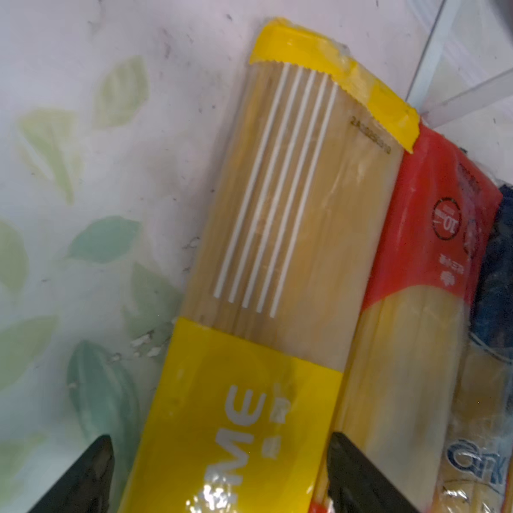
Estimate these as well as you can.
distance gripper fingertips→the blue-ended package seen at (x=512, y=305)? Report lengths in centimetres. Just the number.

15.9

